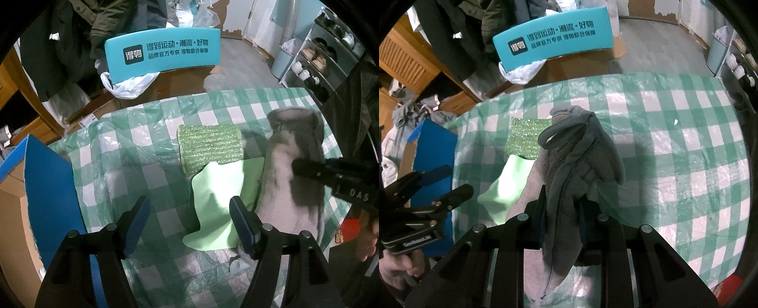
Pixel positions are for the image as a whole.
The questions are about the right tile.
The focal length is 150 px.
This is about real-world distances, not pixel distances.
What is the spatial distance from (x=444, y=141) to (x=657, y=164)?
43.1 cm

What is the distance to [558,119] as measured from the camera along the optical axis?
116 mm

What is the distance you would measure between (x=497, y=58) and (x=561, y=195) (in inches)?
23.74

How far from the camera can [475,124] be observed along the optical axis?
27.2cm

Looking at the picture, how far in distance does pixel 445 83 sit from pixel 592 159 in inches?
48.54

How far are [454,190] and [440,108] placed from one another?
1060 mm

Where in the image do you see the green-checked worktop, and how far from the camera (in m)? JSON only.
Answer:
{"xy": [687, 147], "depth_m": 0.161}

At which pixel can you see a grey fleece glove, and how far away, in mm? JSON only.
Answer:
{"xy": [568, 170], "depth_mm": 97}

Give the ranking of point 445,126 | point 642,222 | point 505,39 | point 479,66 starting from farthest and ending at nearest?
point 479,66, point 445,126, point 505,39, point 642,222

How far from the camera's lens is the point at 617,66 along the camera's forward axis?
67.2cm

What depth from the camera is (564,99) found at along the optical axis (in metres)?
0.234

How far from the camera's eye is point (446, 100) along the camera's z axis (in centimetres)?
76.6

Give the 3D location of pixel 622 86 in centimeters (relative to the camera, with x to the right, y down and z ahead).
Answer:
(9.7, -10.8, 20.5)

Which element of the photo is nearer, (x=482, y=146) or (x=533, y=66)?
(x=482, y=146)

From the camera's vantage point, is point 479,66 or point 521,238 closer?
point 521,238

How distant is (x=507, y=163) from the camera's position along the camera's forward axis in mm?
202

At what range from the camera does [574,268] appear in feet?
0.515

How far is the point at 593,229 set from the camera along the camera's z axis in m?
0.071

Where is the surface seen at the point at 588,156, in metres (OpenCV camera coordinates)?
(0.018, 0.002, 0.101)
